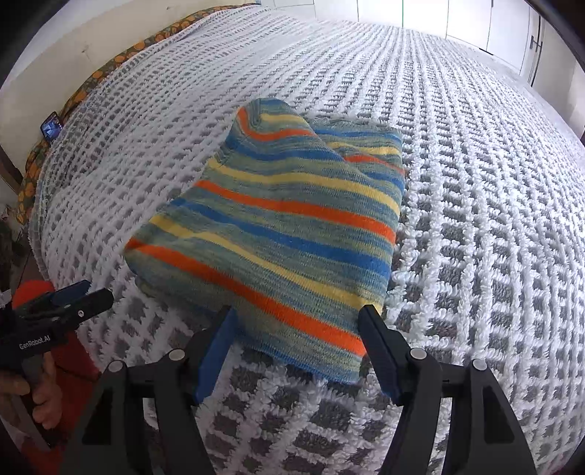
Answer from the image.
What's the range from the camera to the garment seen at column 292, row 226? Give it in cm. 15.8cm, roughly.
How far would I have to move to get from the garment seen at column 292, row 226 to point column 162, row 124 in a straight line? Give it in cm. Roughly 39.5cm.
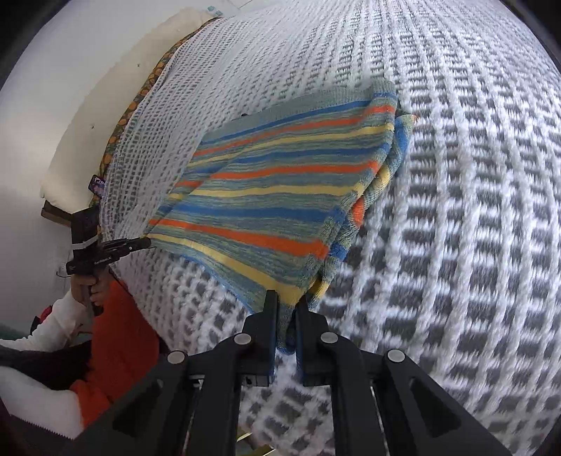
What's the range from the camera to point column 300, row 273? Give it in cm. 11.6cm, roughly.
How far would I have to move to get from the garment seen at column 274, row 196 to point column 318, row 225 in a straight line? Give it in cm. Roughly 5.1cm.
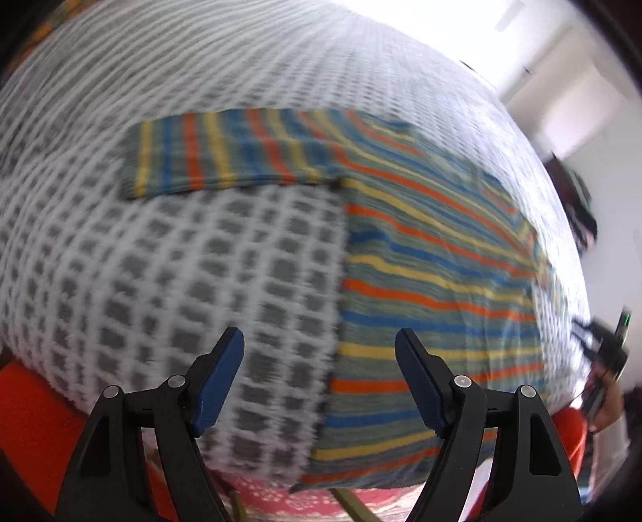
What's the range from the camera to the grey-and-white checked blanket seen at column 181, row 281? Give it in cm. 12.3cm, roughly.
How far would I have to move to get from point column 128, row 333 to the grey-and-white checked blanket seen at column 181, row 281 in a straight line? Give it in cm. Roughly 4.4cm.
